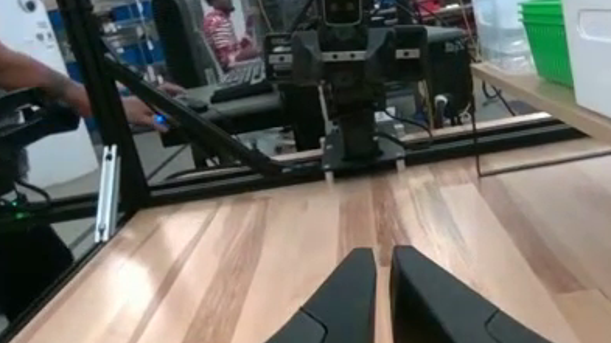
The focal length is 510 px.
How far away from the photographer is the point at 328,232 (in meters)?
0.56

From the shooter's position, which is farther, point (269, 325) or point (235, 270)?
point (235, 270)

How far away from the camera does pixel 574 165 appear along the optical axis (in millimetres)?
597

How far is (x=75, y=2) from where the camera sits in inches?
25.78

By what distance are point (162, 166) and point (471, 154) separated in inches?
18.23

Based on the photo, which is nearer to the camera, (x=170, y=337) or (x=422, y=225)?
(x=170, y=337)

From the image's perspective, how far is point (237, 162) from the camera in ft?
2.56

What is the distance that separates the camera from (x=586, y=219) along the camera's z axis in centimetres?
47.4

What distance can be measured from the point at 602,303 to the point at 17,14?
3.08 meters

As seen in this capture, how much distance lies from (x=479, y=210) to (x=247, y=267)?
0.25m

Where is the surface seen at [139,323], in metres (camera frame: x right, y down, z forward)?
(-0.148, 0.136, 0.453)

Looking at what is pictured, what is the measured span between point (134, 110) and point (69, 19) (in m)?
0.16

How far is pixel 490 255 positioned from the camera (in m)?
0.45

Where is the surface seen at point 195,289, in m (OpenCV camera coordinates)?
(-0.106, 0.115, 0.492)

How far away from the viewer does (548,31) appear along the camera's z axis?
41.8 cm

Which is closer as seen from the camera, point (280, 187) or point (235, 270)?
point (235, 270)

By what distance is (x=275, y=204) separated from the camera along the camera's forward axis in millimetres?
662

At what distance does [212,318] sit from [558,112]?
1.064ft

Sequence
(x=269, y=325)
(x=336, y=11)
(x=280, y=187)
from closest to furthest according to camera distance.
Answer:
(x=269, y=325)
(x=336, y=11)
(x=280, y=187)

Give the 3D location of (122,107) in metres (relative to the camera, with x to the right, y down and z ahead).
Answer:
(-0.255, -0.088, 0.719)

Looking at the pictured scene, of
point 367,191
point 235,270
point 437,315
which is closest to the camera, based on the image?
point 437,315

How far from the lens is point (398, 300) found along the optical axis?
9.1 centimetres

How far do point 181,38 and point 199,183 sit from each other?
3.225 feet
